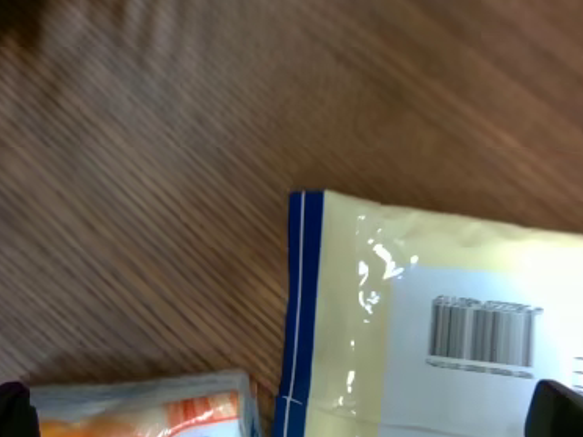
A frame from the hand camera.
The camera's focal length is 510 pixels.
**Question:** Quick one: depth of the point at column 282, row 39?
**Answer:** about 160 millimetres

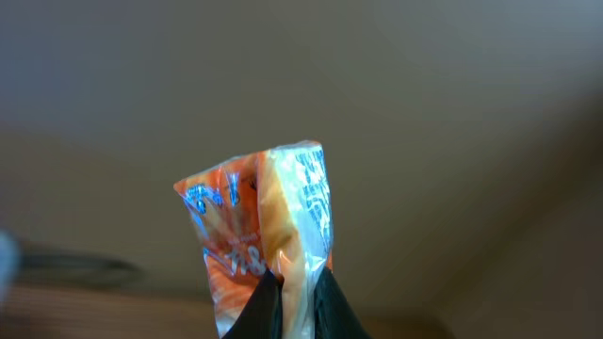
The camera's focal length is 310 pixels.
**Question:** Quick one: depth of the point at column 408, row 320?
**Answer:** about 593 millimetres

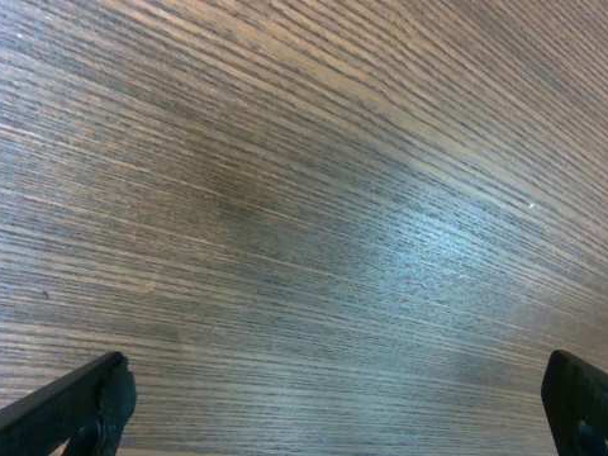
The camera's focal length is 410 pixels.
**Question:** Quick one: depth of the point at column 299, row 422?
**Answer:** about 158 millimetres

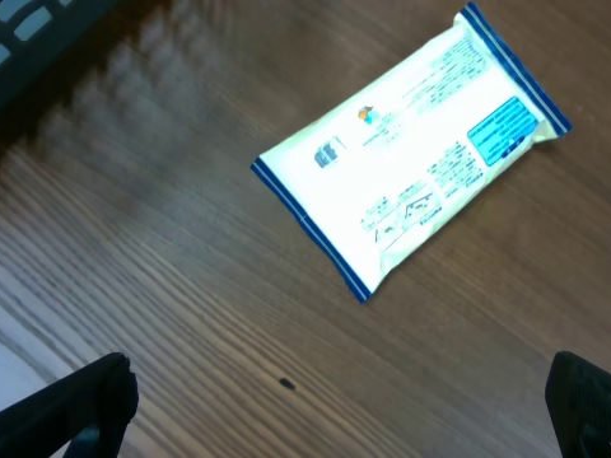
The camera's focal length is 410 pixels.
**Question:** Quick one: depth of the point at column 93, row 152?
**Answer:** about 333 millimetres

